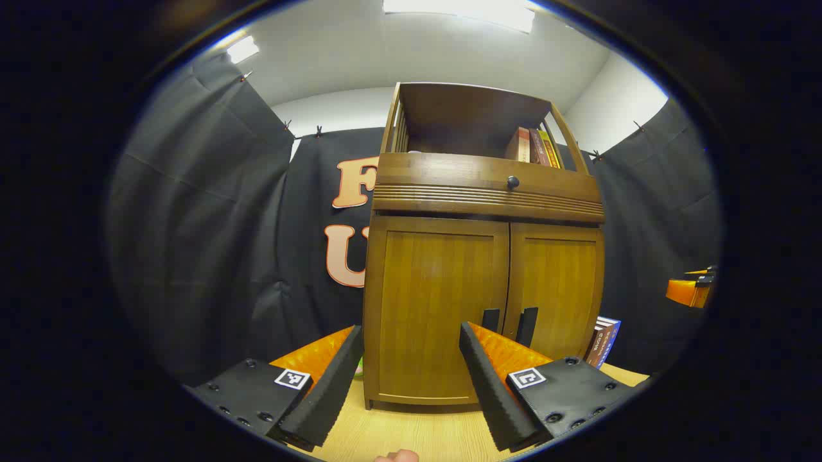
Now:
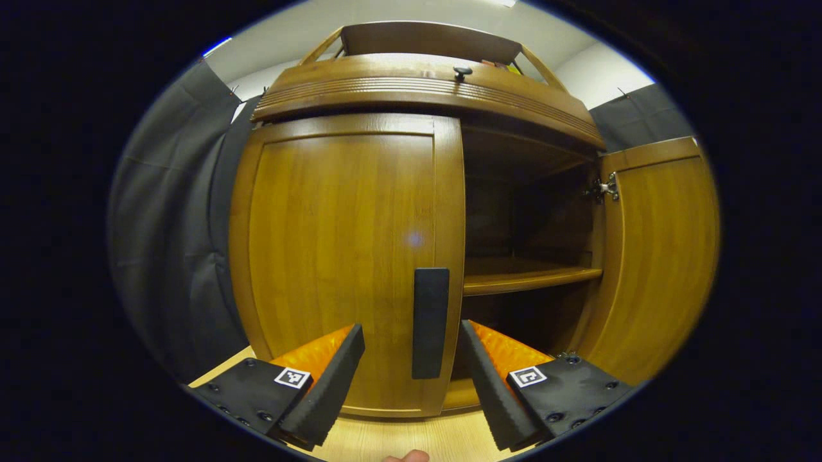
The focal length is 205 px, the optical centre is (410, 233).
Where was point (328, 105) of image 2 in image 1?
[431, 211]
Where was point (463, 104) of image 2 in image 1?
[512, 213]
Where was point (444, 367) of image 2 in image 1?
hidden
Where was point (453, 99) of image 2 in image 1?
[505, 210]
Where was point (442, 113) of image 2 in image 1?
[497, 219]
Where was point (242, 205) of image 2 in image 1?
[372, 272]
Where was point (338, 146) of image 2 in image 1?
[440, 242]
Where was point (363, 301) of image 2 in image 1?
[451, 328]
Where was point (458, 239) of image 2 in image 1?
[504, 294]
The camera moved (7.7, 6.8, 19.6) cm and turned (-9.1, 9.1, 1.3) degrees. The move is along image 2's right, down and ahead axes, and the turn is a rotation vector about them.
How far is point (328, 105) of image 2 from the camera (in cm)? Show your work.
Same point in image 1: (431, 211)
Lens distortion: too large to triangulate
Depth: about 19.1 cm
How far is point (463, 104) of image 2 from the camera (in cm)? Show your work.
Same point in image 1: (512, 213)
Lens distortion: too large to triangulate
Depth: about 20.0 cm
